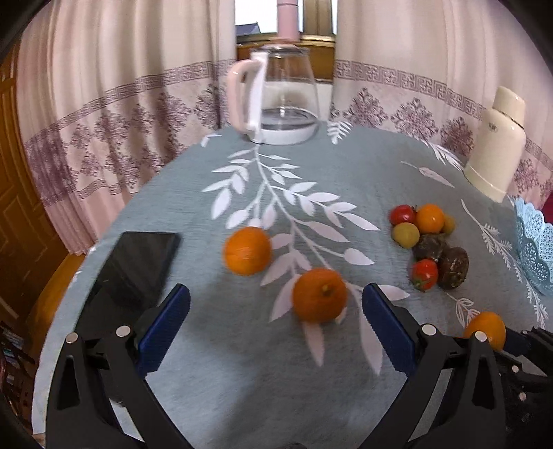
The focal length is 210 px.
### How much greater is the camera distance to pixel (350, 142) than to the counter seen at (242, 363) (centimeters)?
25.6 cm

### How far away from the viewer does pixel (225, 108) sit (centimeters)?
53.1 cm

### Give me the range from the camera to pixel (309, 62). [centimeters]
30.3 cm

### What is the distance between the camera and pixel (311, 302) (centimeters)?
12.7 cm

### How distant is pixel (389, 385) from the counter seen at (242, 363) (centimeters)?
10.2 cm

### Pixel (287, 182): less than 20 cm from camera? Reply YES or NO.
NO

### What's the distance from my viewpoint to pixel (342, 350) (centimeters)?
12.3 cm

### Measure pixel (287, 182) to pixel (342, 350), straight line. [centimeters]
20.3 cm

